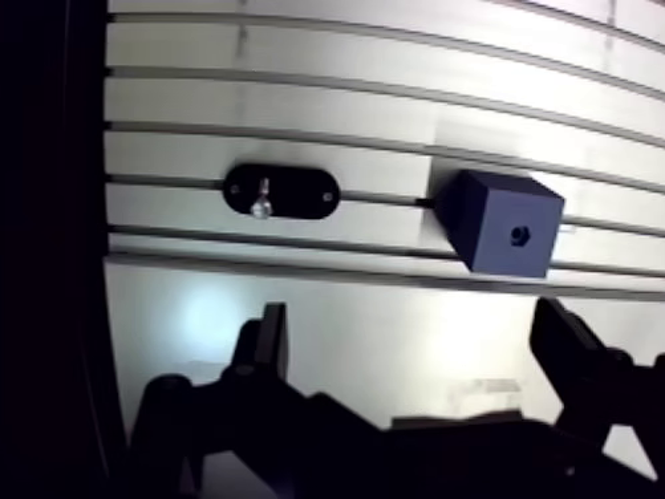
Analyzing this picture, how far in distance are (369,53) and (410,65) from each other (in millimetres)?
37

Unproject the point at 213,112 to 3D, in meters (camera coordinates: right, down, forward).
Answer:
(-0.103, -0.120, 0.424)

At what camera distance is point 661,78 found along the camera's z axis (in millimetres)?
428

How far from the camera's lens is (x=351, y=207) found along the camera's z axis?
465 millimetres

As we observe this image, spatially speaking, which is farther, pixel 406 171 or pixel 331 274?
pixel 331 274

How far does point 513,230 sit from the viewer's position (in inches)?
16.53

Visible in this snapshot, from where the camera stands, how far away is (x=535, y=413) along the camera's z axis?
0.562 metres

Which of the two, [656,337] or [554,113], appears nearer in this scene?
[554,113]

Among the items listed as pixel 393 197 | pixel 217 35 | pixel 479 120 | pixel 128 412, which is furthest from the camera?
pixel 128 412

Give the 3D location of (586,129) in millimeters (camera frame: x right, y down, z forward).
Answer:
(250, -118, 448)

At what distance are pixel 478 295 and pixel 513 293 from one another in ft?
0.128

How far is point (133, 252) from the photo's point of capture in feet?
1.533

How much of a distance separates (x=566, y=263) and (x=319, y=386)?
0.294m

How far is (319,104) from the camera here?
0.427m

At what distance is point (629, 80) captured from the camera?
1.409 feet

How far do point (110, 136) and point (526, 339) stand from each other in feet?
1.533

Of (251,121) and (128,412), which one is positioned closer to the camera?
(251,121)

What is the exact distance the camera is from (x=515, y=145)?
45.0 centimetres

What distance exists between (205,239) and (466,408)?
34.2 centimetres

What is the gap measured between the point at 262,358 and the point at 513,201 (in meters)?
0.320

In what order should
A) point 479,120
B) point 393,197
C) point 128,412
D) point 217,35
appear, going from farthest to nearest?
1. point 128,412
2. point 393,197
3. point 479,120
4. point 217,35

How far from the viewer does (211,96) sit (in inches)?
16.49

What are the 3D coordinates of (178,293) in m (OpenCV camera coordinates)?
(-0.147, 0.042, 0.472)
